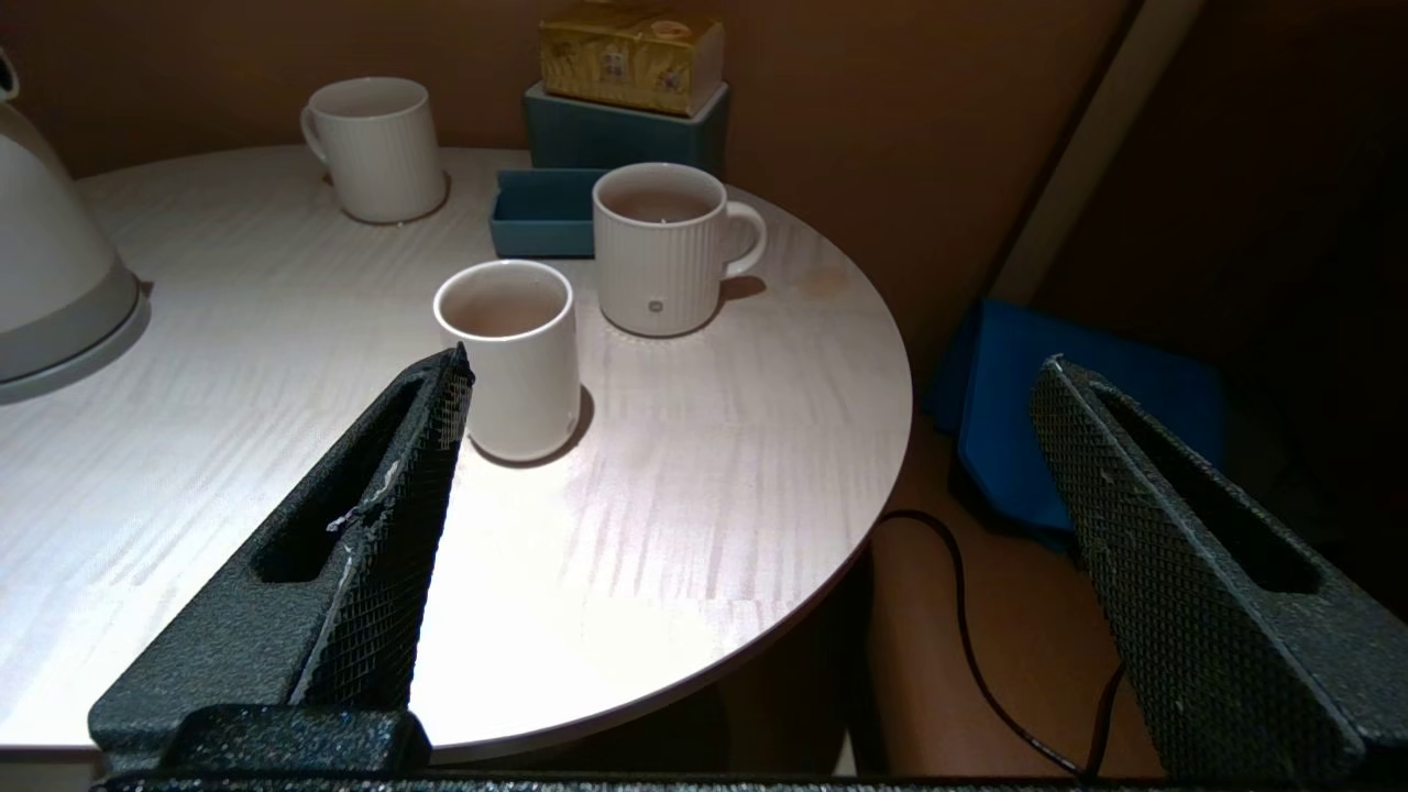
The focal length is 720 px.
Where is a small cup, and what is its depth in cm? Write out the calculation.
Position in the image: (506, 311)
Endpoints: (492, 261), (546, 455)
Apparent span = sqrt((546 - 492)**2 + (455 - 261)**2) = 201 px
True span ~ 11.4 cm
Depth = focal length * true span / apparent span = 720 * 11.4 / 201 = 40.8 cm
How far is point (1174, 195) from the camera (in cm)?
59.8
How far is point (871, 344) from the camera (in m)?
0.495
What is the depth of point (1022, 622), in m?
0.638
